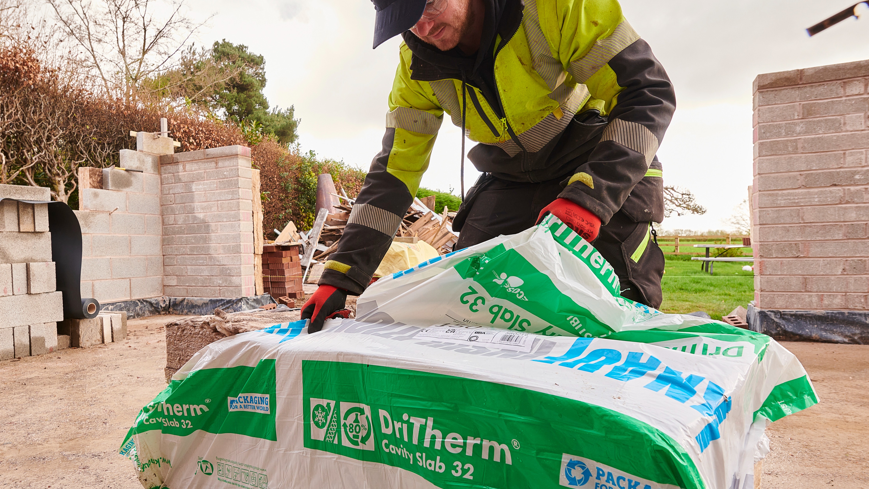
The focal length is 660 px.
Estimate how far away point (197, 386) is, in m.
1.237
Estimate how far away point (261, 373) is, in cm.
111.2
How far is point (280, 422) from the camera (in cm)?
107.4
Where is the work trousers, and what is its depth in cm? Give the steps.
Position in the image: (612, 238)
Opposite edges: (464, 198), (663, 255)
Apparent size = √((663 − 464)² + (255 − 198)²) = 207 px
Actual size ≈ 42.6 cm
Distance = focal length × actual size / apparent size = 660 × 42.6 / 207 = 135.8 cm
